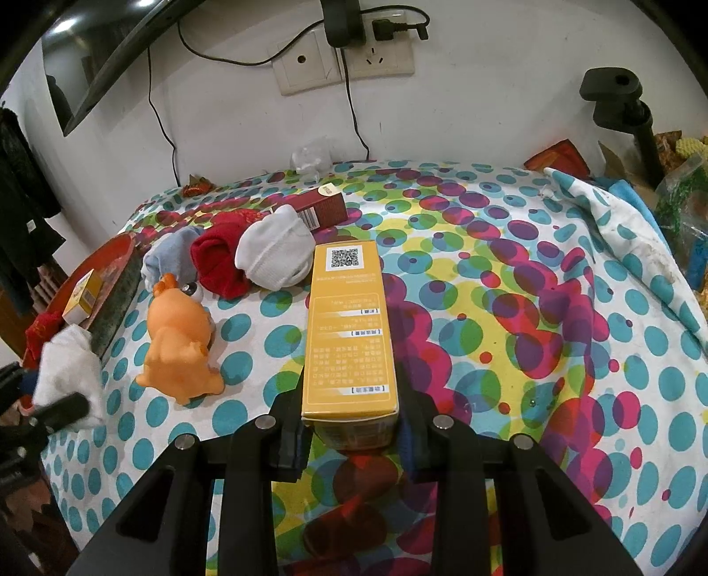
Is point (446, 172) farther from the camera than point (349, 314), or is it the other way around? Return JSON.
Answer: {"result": "point (446, 172)"}
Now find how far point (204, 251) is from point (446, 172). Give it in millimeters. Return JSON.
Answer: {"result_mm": 233}
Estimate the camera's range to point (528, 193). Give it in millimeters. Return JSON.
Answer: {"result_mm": 197}
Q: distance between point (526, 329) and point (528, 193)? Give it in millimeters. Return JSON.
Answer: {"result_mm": 156}
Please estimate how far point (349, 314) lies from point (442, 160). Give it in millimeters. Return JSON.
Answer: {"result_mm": 239}
